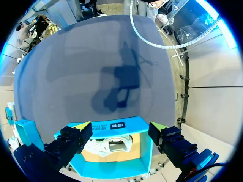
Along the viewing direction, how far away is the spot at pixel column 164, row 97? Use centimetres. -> 37.9 cm
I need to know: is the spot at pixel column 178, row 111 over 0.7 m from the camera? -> yes
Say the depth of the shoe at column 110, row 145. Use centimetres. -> 29.8 cm
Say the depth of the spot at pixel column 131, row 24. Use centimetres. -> 35.7 cm
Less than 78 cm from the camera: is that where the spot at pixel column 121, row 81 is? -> yes
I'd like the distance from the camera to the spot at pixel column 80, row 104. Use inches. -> 13.5 in
